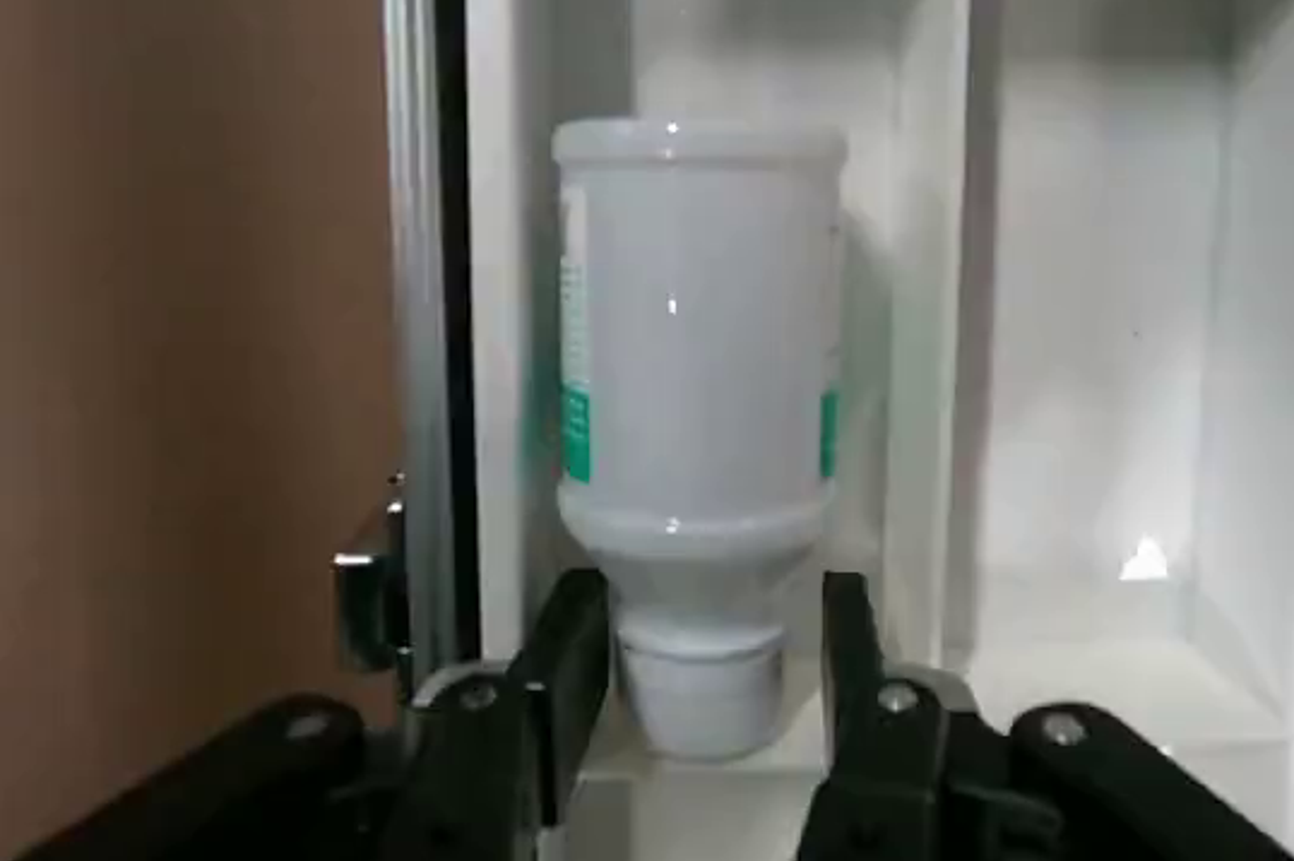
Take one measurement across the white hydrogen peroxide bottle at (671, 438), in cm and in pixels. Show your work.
Physical span ~ 4.0 cm
Edges: (561, 438), (833, 438)
Span in the image = 833 - 561 = 272 px
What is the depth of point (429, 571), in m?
0.14
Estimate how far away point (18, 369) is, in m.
0.23
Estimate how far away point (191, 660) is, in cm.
25.0
